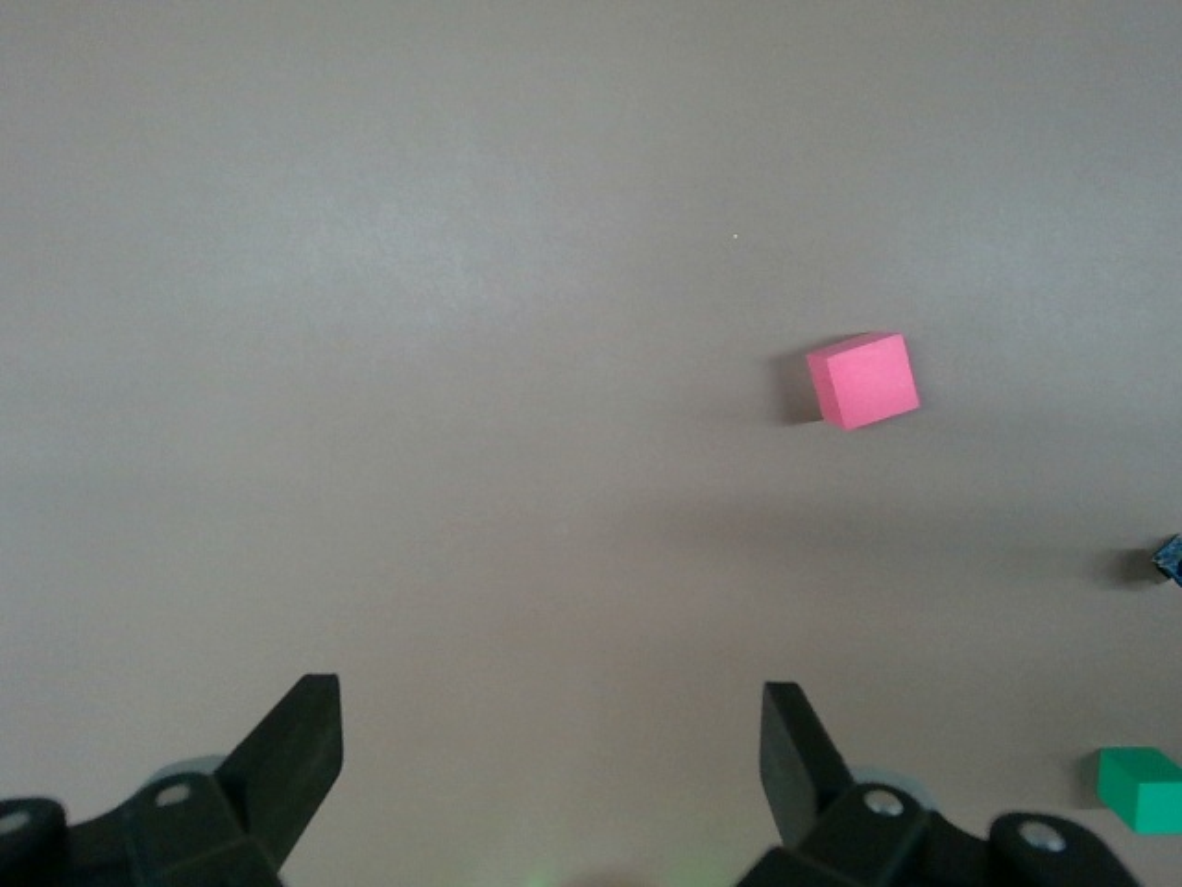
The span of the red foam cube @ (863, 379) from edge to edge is 2.8 inches.
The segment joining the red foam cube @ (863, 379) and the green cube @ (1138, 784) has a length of 17.0 inches.
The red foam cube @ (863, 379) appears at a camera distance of 21.4 inches.
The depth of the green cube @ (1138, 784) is 23.9 inches.
